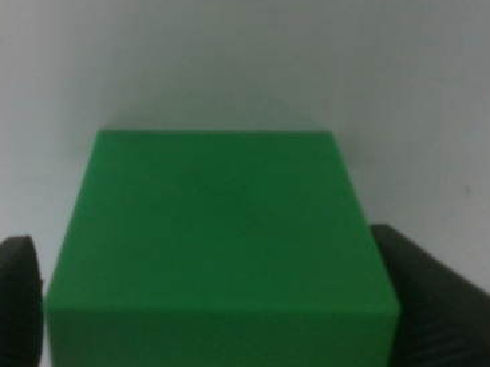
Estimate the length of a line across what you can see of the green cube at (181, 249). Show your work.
Real size ≈ 5.0 cm
Opposite edges: (62, 249), (375, 249)
Size in the image = 375 − 62 = 313 px
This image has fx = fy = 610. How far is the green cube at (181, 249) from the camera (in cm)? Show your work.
Depth = focal length × real size / size in the image = 610 × 5.0 / 313 = 9.7 cm
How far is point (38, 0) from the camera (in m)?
0.117
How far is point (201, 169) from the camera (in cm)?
11.5
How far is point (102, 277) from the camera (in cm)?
8.6
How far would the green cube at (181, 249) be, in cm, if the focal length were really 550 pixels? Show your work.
Depth = focal length × real size / size in the image = 550 × 5.0 / 313 = 8.8 cm
